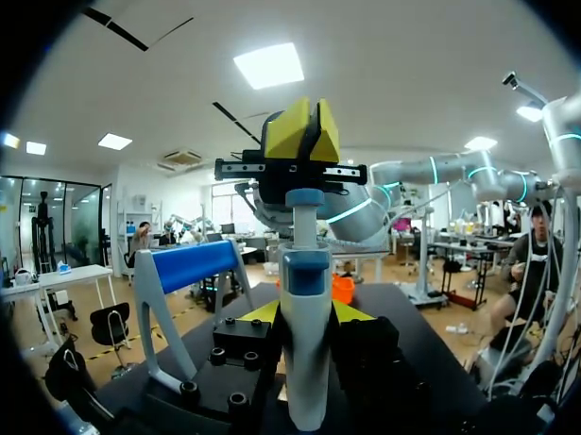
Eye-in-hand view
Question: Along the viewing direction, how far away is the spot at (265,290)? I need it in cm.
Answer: Looks like 89.3 cm.

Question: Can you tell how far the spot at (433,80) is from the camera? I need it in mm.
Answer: That's 1461 mm.

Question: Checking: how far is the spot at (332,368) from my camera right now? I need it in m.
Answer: Somewhere near 0.336 m.

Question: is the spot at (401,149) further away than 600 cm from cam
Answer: No.

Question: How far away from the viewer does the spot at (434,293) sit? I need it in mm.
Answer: 1930 mm.

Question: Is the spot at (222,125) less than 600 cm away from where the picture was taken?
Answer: Yes.

